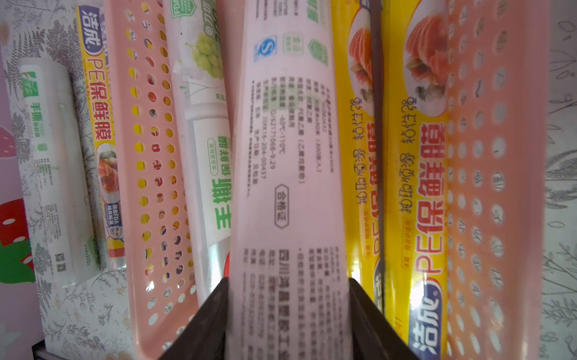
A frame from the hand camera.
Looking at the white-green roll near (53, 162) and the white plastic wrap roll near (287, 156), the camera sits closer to the white plastic wrap roll.
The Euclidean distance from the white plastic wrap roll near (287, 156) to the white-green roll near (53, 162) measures 38 centimeters.
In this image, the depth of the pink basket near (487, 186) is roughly 10 centimeters.
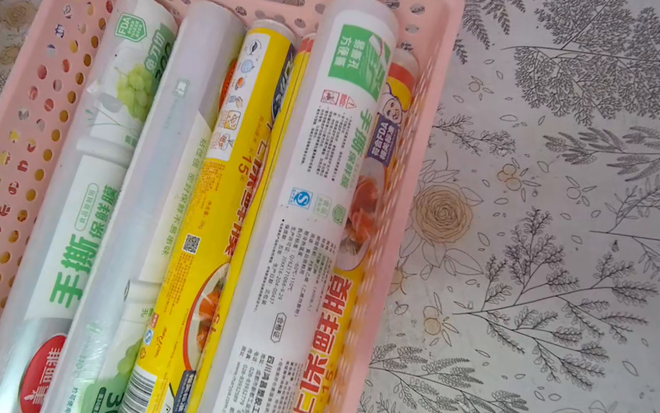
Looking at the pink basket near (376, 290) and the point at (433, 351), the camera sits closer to the pink basket near (376, 290).
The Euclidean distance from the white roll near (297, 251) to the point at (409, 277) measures 10 centimeters.
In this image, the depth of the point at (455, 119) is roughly 31 centimeters.
